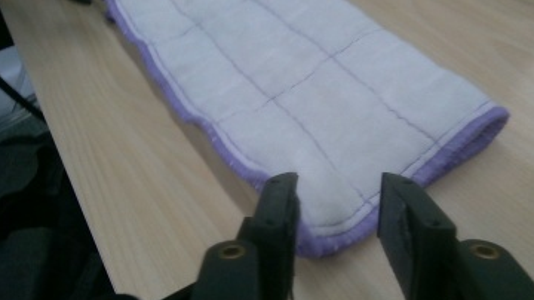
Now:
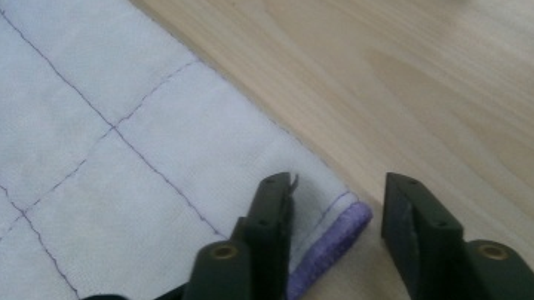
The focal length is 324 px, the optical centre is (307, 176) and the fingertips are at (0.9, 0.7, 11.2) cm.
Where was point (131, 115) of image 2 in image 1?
[343, 50]
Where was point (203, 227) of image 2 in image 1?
[392, 115]
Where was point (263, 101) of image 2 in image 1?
[430, 52]
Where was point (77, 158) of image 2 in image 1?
[308, 71]
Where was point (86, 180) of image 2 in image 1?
[315, 82]
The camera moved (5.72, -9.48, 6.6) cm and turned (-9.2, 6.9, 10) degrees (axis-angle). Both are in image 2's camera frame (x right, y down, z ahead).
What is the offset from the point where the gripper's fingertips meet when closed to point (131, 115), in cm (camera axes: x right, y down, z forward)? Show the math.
Same point in image 1: (343, 50)
Lens distortion: small
With the camera's turn undone = (343, 50) rotated by (9.2, -6.9, -10) degrees = (276, -15)
Parallax in x = 276 − 131 = 145 px
Pixels from centre = 276 − 307 = -31 px
Depth = (focal length × move right − pixels from centre × move ahead) ÷ parallax = (324 × 5.72 − (-31) × 6.6) ÷ 145 = (1853.28 − (-204.6)) ÷ 145 = 2057.88 ÷ 145 = 14.2 cm
Right of the camera = (x − centre x) × depth ÷ focal length = (131 − 307) × 14.2 ÷ 324 = -7.7 cm
Down from the camera = (y − centre y) × depth ÷ focal length = (115 − 176) × 14.2 ÷ 324 = -2.7 cm
From the fingertips = (right, down, depth) − fingertips = (-7.7, -2.7, 14.2) − (0.9, 0.7, 11.2) = (-8.6, -3.4, 3.0) cm
Would the fingertips close on that exact spot? no
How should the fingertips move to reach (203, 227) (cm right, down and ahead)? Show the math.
Same point in image 1: (392, 115)
Lens distortion: small
With the camera's turn undone = (392, 115) rotated by (9.2, -6.9, -10) degrees = (338, 50)
Parallax in y = 50 − 227 = -177 px
Pixels from centre = 50 − 176 = -126 px
Depth = (focal length × move down − pixels from centre × move ahead) ÷ parallax = (324 × (-9.48) − (-126) × 6.6) ÷ (-177) = (-3071.52 − (-831.6)) ÷ (-177) = -2239.92 ÷ (-177) = 12.7 cm
Right of the camera = (x − centre x) × depth ÷ focal length = (203 − 307) × 12.7 ÷ 324 = -4.1 cm
Down from the camera = (y − centre y) × depth ÷ focal length = (227 − 176) × 12.7 ÷ 324 = 2.0 cm
From the fingertips = (right, down, depth) − fingertips = (-4.1, 2.0, 12.7) − (0.9, 0.7, 11.2) = (-5.0, 1.3, 1.5) cm
Would the fingertips close on that exact spot? maybe
